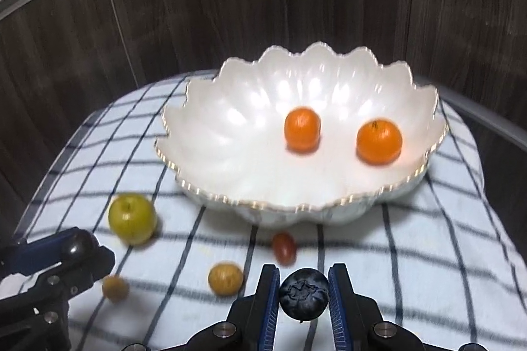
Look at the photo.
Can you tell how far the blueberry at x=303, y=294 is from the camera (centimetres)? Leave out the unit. 10
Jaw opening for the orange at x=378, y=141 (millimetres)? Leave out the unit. 45
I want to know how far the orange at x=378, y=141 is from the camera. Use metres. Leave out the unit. 0.28
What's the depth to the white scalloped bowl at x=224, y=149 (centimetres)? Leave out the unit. 33
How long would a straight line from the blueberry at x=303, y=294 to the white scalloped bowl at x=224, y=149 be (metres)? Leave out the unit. 0.25
